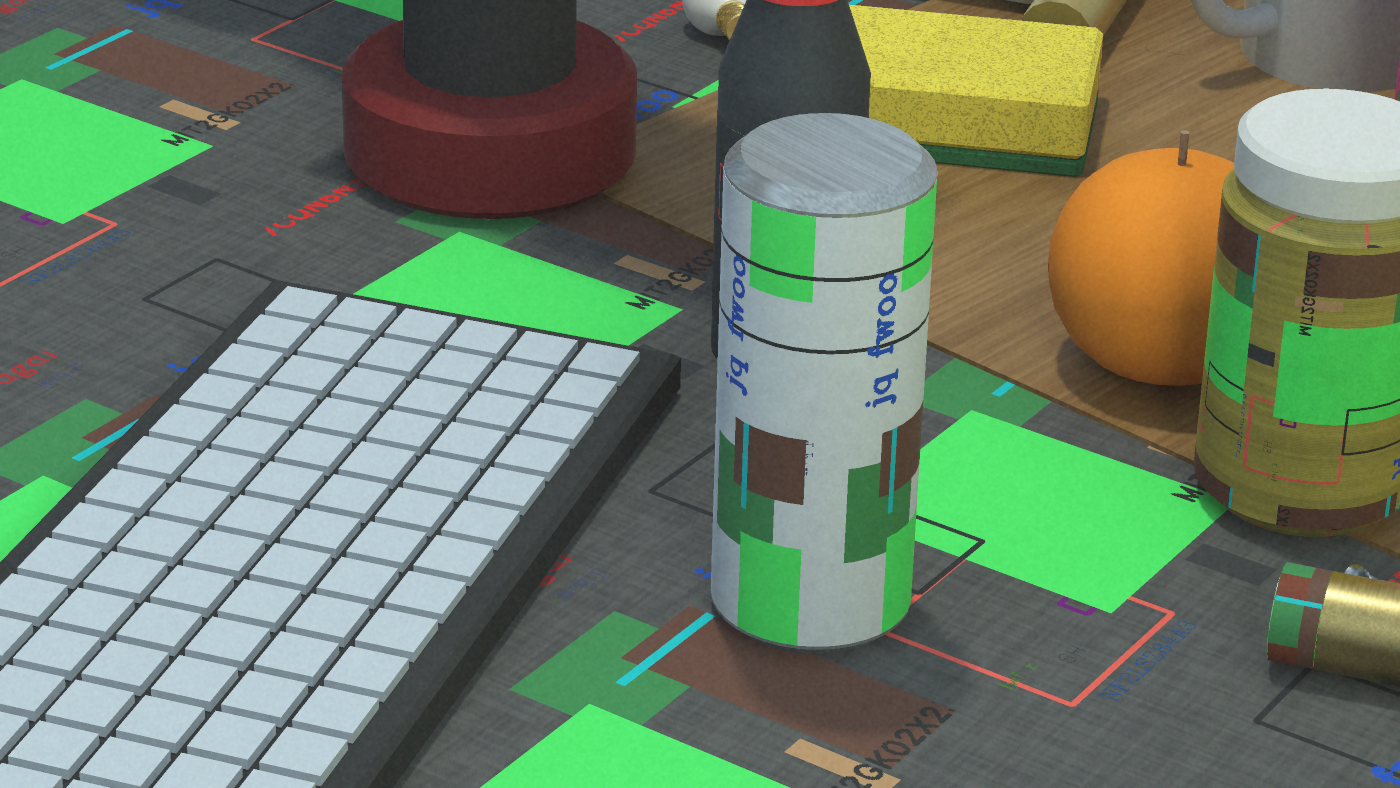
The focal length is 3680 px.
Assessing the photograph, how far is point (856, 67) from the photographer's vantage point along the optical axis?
1.048m

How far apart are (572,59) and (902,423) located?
292 millimetres

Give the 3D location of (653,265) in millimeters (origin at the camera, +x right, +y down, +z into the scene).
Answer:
(-14, -40, 1148)

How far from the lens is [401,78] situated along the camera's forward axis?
1177 millimetres

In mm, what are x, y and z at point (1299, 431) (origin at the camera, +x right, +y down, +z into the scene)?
(161, 10, 991)

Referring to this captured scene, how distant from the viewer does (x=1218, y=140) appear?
123.3cm

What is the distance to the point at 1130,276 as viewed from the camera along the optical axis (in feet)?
3.435

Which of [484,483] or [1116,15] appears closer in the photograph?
[484,483]

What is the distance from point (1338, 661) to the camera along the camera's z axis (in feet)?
3.099

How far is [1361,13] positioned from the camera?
49.40 inches

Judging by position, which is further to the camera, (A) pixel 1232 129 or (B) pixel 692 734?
(A) pixel 1232 129

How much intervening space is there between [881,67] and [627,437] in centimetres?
22.7

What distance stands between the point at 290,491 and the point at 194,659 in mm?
84

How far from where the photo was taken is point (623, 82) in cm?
118.1

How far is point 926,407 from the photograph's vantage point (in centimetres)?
107.4

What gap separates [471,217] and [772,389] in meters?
0.271

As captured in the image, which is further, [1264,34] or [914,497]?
[1264,34]

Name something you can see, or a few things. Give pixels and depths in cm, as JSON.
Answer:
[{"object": "can", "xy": [820, 379], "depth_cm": 91.4}, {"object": "bulb", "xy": [714, 15], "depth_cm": 128.4}]
